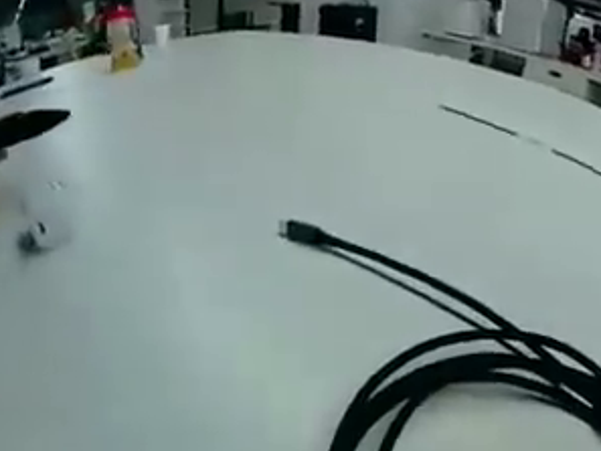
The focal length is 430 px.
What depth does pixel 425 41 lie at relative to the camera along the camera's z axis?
299.0 centimetres

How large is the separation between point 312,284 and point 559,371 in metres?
0.13

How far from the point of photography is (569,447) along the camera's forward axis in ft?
0.41

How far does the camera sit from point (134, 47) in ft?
3.27

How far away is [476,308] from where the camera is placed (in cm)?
19.4

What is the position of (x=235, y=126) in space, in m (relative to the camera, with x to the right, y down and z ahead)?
(-0.070, -0.111, 0.459)

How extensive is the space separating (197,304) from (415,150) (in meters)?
0.28

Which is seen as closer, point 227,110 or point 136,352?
point 136,352

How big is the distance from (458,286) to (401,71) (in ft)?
2.50

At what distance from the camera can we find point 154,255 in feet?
0.78

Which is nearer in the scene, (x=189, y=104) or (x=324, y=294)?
(x=324, y=294)

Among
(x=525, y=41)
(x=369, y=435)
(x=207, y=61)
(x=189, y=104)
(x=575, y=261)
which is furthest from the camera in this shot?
(x=525, y=41)

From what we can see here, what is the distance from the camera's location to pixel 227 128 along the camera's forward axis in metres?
0.45

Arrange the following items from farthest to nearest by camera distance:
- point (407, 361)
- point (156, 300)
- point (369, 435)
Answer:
point (156, 300) → point (407, 361) → point (369, 435)

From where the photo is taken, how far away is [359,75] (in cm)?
77.6

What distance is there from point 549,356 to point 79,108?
2.413 feet

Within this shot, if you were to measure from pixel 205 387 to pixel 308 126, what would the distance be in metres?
0.35

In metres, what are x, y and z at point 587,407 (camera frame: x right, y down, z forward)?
(0.122, 0.071, 0.139)

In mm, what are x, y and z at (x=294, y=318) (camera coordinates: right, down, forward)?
(-3, 42, 192)

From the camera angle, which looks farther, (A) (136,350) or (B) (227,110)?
(B) (227,110)

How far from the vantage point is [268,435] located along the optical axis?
137 mm

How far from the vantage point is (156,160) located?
376 mm

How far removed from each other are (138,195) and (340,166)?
16.3 centimetres
